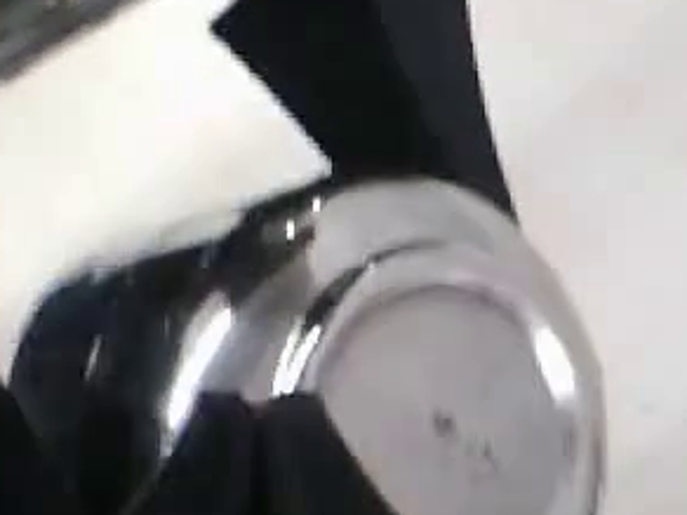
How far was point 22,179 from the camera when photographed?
21.52 inches

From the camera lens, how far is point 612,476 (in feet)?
1.149

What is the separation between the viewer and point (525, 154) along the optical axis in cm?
42.0

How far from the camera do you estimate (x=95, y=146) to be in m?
0.533

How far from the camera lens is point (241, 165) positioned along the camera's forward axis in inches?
19.00

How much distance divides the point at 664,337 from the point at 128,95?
0.284 meters

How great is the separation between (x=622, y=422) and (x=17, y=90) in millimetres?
365

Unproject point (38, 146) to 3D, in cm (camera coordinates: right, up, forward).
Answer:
(-14.9, 5.4, 55.3)

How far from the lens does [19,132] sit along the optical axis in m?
0.566

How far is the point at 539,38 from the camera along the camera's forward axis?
1.453ft

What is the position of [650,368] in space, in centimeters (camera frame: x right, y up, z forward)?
(9.1, -3.2, 36.1)

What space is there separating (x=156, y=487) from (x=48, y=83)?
51.2 centimetres

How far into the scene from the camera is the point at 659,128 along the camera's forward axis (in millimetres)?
400

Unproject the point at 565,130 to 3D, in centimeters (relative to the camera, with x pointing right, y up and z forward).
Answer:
(7.8, 4.5, 41.6)

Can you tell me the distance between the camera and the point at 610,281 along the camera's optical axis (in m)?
0.381
